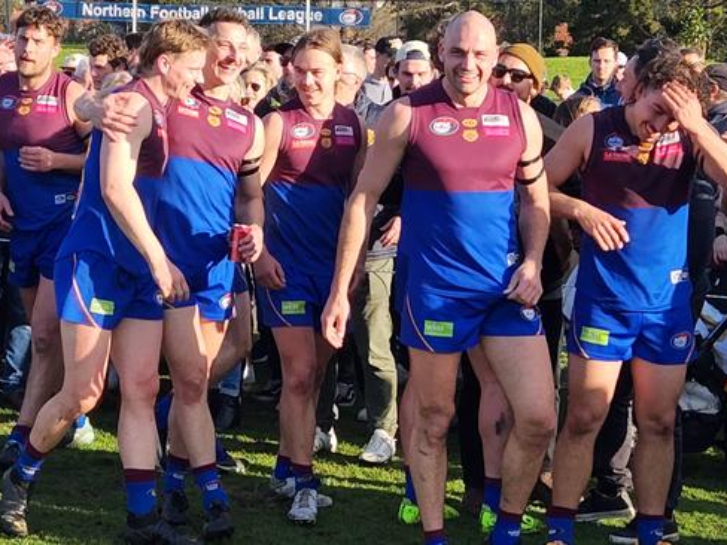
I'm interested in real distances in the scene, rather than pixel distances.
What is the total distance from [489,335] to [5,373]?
3.99m

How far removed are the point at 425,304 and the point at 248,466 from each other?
6.85 feet

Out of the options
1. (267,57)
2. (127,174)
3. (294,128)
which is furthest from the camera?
(267,57)

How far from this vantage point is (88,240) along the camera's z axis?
4900 mm

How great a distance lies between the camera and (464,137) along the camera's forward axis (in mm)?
4712

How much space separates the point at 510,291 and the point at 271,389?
11.9 ft

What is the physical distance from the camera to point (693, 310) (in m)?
5.45

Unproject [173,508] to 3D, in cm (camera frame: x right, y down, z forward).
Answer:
(-84, 105, 531)

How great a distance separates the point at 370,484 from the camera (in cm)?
627

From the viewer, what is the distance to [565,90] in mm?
13968

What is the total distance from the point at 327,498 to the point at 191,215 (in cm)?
165

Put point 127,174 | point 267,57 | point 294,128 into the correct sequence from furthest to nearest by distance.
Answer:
point 267,57 > point 294,128 > point 127,174

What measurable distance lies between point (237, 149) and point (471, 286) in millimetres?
1240

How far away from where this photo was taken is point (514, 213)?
4.91 m

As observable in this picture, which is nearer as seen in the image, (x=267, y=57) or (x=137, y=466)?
(x=137, y=466)

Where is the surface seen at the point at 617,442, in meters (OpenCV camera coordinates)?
(1.21, 0.81, 5.74)

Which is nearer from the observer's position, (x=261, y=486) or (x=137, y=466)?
(x=137, y=466)

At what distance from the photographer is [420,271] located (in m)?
4.84

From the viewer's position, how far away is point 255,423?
24.5ft

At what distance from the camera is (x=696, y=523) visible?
5.76m

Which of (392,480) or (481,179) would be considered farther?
(392,480)

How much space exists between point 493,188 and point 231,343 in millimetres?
1613

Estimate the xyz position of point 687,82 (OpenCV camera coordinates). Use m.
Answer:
(1.25, -0.73, 4.63)
